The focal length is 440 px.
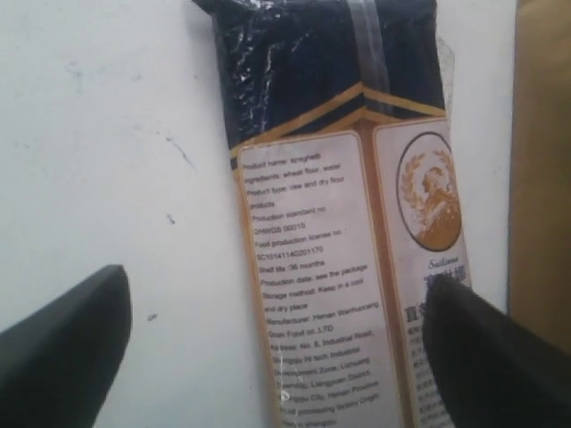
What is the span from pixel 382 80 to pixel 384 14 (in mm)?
24

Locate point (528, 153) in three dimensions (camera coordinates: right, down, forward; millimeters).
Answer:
(111, -18, 202)

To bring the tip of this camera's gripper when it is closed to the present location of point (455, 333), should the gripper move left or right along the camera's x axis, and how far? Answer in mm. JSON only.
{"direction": "right", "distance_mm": 42}

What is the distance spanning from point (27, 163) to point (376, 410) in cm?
14.8

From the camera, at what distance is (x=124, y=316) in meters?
0.12

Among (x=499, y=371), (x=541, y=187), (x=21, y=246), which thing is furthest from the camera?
(x=541, y=187)

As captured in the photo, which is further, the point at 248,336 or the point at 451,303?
the point at 248,336

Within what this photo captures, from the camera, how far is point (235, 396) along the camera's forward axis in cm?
16.4

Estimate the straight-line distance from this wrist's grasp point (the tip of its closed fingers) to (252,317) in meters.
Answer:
0.05

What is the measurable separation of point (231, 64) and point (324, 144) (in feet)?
0.14

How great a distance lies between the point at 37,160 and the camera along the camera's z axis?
150 mm

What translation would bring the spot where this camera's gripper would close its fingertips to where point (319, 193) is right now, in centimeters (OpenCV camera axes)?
(1.3, -3.2, 3.1)

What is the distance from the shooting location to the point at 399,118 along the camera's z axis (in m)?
0.16

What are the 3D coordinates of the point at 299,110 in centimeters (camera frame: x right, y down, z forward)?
(0.5, -2.9, 14.9)

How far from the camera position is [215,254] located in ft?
0.54

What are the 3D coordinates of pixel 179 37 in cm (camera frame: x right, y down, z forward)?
(-3.9, -5.9, 16.6)

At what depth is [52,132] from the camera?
0.15m

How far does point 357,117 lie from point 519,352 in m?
0.09

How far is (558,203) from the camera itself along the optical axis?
7.39 inches

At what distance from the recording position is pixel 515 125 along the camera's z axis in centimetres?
20.9

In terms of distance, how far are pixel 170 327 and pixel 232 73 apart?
93 millimetres

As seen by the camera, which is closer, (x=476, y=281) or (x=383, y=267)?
(x=383, y=267)

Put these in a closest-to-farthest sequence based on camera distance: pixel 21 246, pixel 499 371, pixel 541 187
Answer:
1. pixel 499 371
2. pixel 21 246
3. pixel 541 187

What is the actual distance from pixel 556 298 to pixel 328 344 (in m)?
0.10

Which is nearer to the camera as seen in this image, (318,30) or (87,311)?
(87,311)

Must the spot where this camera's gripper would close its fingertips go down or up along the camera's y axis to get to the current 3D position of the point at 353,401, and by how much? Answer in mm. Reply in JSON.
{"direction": "down", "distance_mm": 41}

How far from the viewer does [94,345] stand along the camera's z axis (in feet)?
0.33
